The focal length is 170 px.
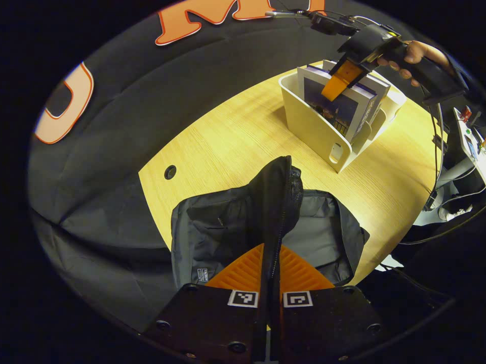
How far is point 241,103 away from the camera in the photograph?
0.536 meters

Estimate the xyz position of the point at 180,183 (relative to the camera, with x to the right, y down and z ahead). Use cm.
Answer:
(-20.0, 0.6, 49.0)

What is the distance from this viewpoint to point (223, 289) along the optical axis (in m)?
0.067

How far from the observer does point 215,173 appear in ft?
1.529

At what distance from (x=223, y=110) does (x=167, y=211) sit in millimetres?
441

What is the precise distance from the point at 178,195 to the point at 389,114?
0.685 metres

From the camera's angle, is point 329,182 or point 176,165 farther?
point 176,165

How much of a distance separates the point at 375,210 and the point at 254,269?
0.390m

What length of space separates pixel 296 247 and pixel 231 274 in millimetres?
252

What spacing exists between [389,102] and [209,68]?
531 millimetres

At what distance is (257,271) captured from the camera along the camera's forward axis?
9.1 cm

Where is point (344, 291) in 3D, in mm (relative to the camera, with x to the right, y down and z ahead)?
(48, 64, 52)

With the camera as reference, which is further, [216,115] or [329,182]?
[216,115]

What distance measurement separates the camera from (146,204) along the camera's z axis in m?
0.537

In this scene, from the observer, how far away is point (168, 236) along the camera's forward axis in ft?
1.442

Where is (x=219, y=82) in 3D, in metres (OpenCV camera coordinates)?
(-0.094, -0.378, 0.445)

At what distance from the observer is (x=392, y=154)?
0.329 m

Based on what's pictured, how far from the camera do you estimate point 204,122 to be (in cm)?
54.9

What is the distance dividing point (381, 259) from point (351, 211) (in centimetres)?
18.8

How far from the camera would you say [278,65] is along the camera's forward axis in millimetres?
474

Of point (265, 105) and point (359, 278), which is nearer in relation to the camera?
point (359, 278)
